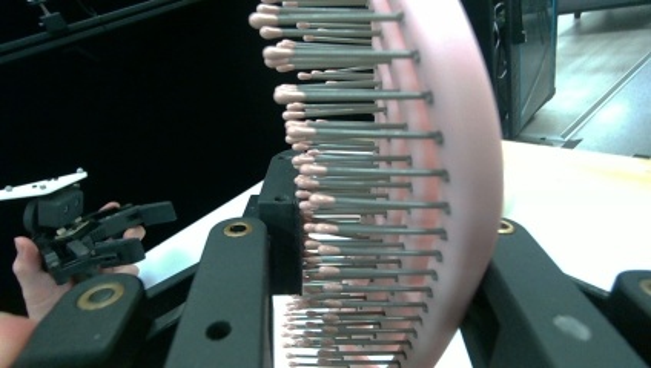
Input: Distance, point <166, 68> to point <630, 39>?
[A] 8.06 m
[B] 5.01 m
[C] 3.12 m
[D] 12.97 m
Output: [C]
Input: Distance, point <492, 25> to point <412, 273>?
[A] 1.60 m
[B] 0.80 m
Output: [A]
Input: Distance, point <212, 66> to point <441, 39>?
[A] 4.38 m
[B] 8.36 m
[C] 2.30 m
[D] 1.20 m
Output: [D]
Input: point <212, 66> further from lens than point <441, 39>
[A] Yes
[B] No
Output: [A]
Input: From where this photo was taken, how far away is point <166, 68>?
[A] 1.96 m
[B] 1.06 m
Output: [B]
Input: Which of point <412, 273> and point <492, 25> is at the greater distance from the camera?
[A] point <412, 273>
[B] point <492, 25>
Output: [B]
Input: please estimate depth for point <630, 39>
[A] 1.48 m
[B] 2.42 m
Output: [B]
